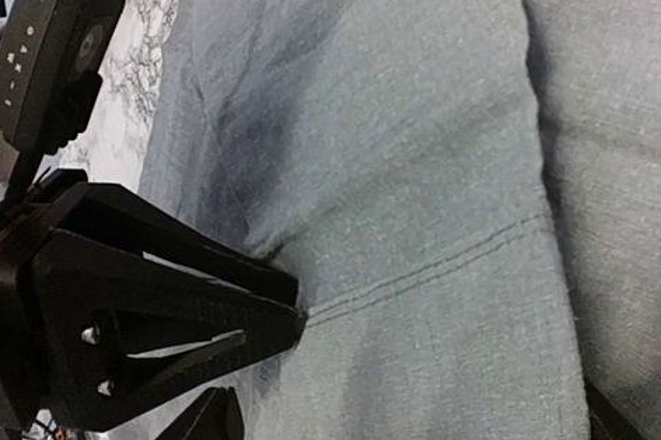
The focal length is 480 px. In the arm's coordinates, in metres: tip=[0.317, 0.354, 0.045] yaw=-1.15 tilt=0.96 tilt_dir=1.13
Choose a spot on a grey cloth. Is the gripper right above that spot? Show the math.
Grey cloth: pixel (346, 133)
Spot straight below the gripper: (426, 398)
Error right in the image: about -0.034 m
Error up in the image: about 0.072 m
Image right, in the arm's axes = (cos(yaw), sin(yaw)) = (cos(-1.15), sin(-1.15)) = (0.408, -0.913)
Image up, in the arm's axes = (-sin(yaw), cos(yaw)) = (0.913, 0.408)
Move = error right * image right + error up * image up = -0.034 * (0.408, -0.913) + 0.072 * (0.913, 0.408) = (0.052, 0.060) m
Goal = tip + move = (0.317, 0.354) + (0.052, 0.060) = (0.369, 0.414) m
Length of the move = sqrt(0.052^2 + 0.060^2) = 0.079 m
Lined up (within 0.02 m)? 0.079 >= 0.02, so no
